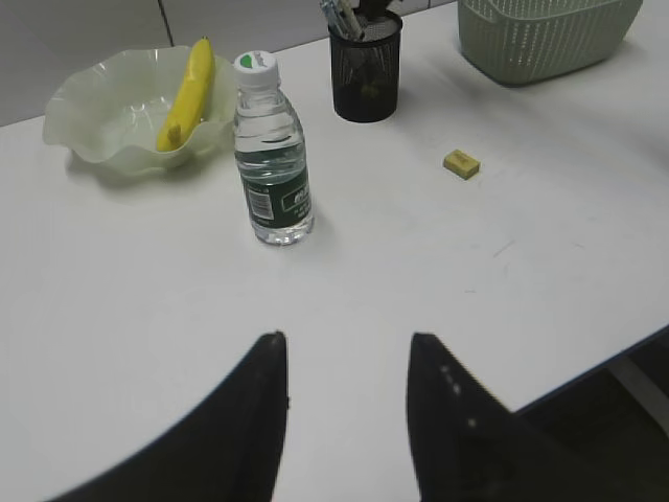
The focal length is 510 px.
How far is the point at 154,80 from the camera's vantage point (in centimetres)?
63.4

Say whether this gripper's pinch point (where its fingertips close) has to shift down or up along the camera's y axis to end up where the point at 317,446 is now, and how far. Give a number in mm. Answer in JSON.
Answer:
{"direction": "down", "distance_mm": 109}

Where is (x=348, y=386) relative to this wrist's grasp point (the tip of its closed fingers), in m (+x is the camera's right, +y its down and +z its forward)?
(0.007, 0.078, 0.256)

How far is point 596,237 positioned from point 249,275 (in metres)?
0.31

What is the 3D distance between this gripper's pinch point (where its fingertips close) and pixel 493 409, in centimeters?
4.3

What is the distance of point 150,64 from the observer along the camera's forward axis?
2.062 feet

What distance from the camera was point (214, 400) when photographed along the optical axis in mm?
88

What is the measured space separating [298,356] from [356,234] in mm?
134

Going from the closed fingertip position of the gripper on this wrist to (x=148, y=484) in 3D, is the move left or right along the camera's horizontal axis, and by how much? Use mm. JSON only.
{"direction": "left", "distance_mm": 25}

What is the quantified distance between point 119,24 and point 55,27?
6.9 centimetres

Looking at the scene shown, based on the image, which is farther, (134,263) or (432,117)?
(432,117)

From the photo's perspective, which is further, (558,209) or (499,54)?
(499,54)

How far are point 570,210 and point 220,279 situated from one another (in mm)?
330

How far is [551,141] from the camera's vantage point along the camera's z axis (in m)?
0.56

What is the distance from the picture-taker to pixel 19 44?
584mm

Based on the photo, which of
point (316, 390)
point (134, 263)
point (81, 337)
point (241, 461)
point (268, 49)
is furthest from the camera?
point (268, 49)

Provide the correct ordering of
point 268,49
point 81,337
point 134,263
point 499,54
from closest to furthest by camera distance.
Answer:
point 81,337, point 134,263, point 499,54, point 268,49

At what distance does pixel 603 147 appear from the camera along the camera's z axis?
0.55m

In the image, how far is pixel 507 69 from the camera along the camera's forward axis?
0.62 metres

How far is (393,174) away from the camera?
1.755 feet

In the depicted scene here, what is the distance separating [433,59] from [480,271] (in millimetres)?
364

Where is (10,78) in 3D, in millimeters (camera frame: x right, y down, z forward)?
(-377, -178, 603)

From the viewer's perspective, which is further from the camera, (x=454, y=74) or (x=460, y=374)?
(x=454, y=74)

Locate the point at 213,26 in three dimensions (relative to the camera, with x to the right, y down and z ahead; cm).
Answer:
(-15.6, -26.5, 66.8)

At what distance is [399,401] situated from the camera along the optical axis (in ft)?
1.20

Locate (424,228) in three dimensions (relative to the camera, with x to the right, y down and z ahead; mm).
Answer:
(84, -3, 480)

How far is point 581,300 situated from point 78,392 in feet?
1.29
